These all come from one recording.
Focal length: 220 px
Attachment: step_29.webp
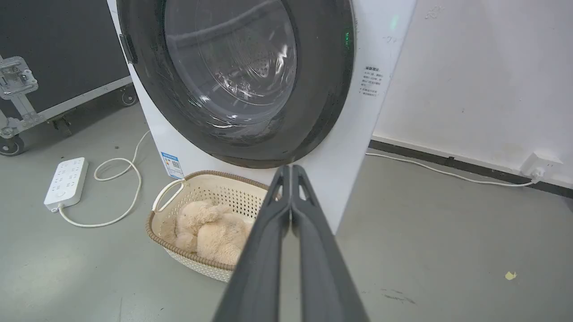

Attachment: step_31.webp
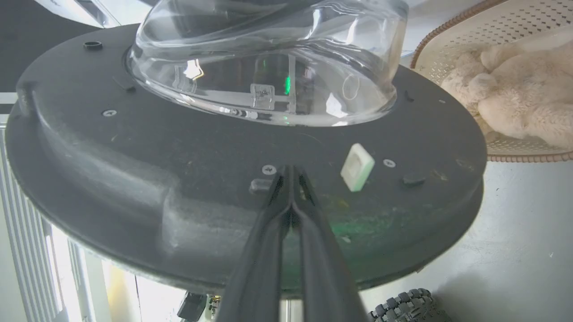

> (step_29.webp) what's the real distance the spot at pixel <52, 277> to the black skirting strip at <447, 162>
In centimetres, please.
138.2 cm
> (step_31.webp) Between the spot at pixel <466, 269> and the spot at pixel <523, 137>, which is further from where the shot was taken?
the spot at pixel <466, 269>
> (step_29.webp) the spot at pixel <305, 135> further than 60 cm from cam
no
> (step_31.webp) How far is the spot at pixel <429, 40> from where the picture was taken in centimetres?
40.8 cm
